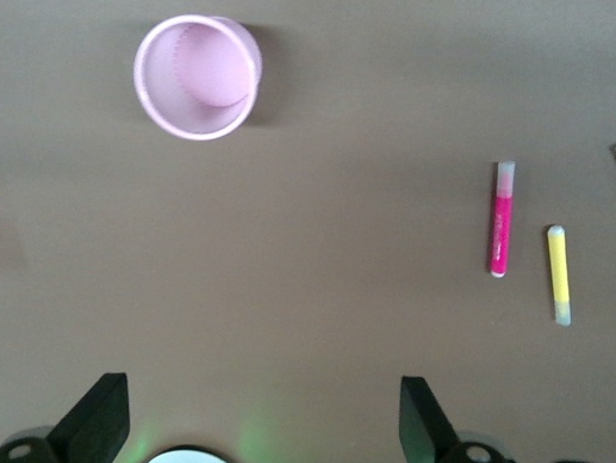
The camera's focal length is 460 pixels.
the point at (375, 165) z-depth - 47.0cm
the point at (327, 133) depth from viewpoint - 45.4cm
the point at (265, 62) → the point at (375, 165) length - 14.7cm
